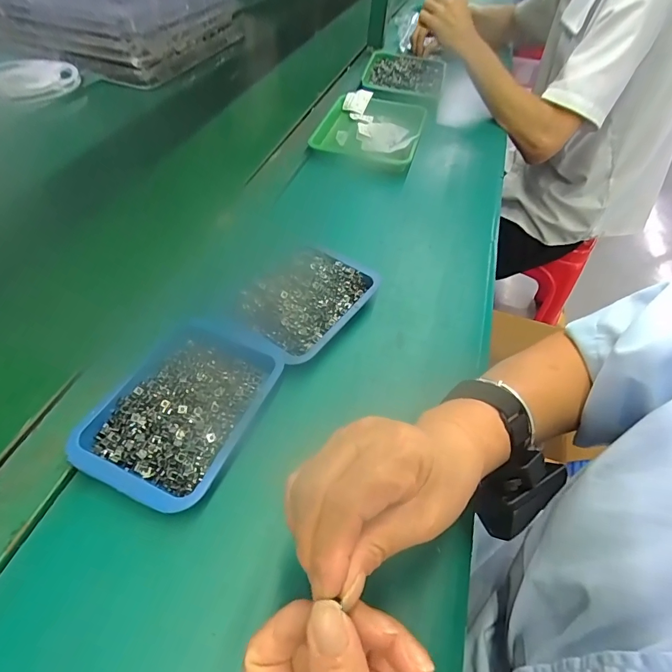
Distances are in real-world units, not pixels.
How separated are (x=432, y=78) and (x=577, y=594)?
0.939 m

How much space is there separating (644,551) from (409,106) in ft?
2.499

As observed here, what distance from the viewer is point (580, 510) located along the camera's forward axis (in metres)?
0.247

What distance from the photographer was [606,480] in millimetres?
241

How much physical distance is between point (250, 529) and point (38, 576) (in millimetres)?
144

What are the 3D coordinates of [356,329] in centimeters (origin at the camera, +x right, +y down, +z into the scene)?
(2.1, -0.7, 41.2)

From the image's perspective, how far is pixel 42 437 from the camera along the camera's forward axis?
1.059 ft

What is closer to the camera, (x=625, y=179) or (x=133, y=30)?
(x=133, y=30)

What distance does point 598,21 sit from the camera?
68.7 centimetres

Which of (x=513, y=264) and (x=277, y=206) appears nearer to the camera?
(x=277, y=206)

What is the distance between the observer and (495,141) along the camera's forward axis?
0.745 meters

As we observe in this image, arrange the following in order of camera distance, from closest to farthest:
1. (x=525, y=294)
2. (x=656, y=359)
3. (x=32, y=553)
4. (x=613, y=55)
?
(x=656, y=359) → (x=32, y=553) → (x=613, y=55) → (x=525, y=294)

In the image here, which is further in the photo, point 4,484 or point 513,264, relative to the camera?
point 513,264

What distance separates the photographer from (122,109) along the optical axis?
0.801 meters

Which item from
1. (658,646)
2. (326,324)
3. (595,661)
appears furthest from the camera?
(326,324)

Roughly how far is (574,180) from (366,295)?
2.637ft

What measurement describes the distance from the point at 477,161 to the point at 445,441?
26.77 inches

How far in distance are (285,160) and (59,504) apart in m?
0.521

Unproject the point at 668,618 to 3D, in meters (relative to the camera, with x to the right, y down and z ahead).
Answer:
(0.145, 0.123, 0.175)

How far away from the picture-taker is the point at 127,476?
0.952ft

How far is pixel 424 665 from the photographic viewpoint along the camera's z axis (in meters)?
0.171

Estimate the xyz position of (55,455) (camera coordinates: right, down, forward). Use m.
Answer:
(-0.222, 0.094, 0.317)

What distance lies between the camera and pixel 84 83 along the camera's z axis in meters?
0.768
